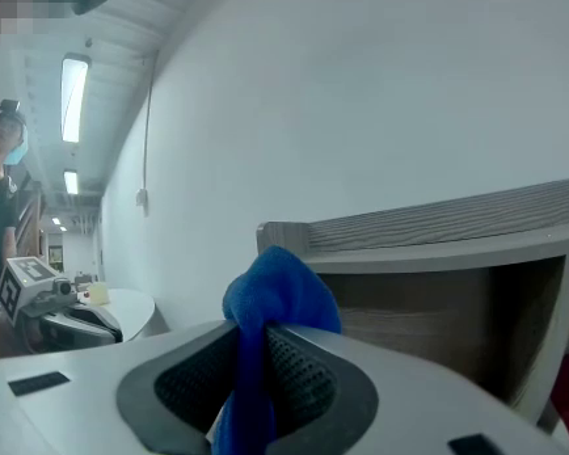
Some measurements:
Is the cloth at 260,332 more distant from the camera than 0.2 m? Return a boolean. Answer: False
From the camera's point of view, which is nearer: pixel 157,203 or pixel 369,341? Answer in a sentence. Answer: Pixel 369,341 is closer.
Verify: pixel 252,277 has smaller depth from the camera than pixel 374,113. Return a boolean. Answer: True
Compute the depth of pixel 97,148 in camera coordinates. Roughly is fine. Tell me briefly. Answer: Close to 2.15 m.
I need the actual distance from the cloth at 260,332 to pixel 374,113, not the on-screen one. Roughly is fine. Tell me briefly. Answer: ~0.35 m
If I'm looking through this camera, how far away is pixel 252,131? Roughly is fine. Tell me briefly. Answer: 0.46 m.
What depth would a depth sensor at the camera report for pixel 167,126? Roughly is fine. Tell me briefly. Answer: Maybe 0.82 m.
